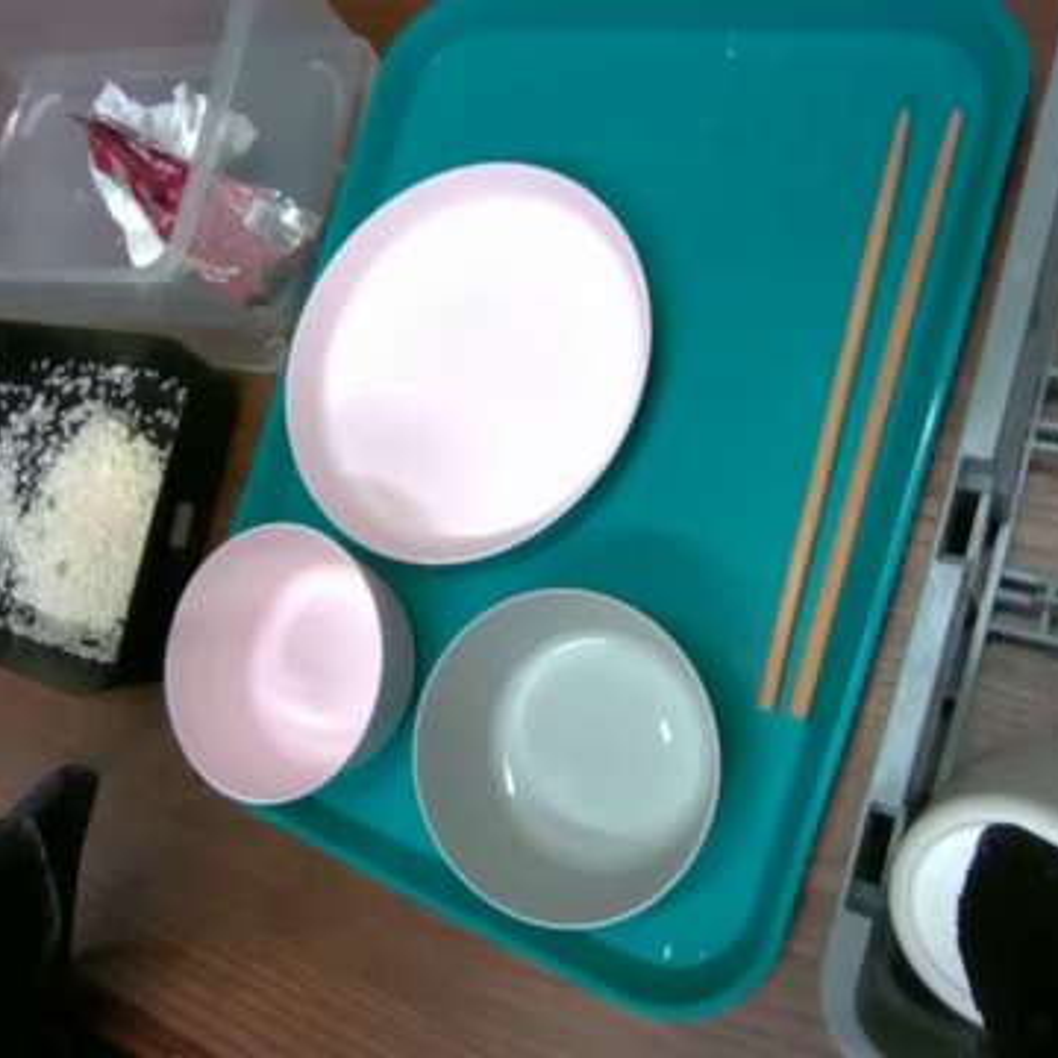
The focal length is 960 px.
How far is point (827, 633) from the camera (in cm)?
35.1
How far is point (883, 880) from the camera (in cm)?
24.6
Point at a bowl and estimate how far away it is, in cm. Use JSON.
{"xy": [565, 739], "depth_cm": 39.0}
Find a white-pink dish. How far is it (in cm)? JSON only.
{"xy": [468, 354], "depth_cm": 44.2}
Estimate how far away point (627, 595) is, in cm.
39.3
